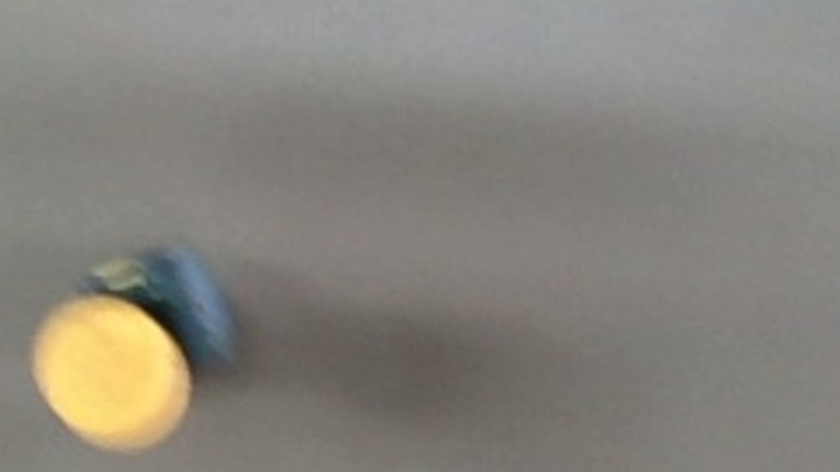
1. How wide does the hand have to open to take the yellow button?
Looks like 45 millimetres.
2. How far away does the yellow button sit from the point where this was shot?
It's 367 millimetres away.
